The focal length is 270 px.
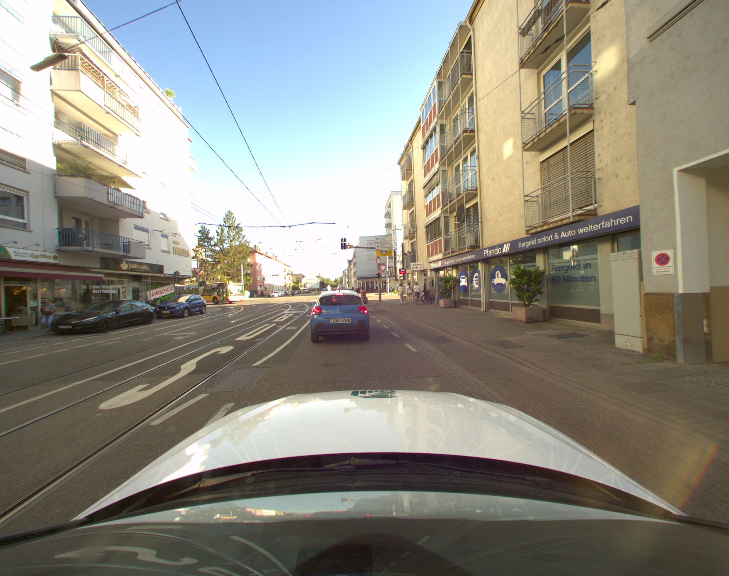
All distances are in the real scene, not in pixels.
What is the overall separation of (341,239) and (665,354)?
24.6 metres

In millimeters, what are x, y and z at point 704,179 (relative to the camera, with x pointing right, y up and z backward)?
(5573, 1750, -4536)

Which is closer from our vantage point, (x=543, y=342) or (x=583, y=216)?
(x=543, y=342)

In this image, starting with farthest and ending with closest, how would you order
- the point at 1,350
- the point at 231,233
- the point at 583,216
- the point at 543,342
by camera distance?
the point at 231,233, the point at 1,350, the point at 583,216, the point at 543,342

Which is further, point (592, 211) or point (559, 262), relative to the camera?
point (559, 262)

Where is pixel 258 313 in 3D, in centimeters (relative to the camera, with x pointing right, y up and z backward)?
(-761, -181, -1872)

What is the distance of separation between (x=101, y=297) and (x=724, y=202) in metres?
31.4

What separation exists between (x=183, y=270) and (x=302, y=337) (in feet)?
76.4

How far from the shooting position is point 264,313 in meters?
18.3

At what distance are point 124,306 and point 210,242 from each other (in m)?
52.3

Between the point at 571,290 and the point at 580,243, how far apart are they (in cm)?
158

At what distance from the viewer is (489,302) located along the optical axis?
1270 cm

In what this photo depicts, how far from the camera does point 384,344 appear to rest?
7.33m

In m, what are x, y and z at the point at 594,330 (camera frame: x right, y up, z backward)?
(5.88, -1.13, -7.15)

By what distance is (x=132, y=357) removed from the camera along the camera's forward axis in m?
6.59

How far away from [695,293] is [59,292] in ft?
81.2

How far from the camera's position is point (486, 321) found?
9.81 meters

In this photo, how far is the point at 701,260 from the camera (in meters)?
4.42

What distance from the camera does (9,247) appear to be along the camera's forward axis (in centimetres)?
1219

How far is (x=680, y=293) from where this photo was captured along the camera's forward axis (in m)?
4.42

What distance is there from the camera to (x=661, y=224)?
4590mm

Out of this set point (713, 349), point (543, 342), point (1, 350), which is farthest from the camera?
point (1, 350)

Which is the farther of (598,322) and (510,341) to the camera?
(598,322)
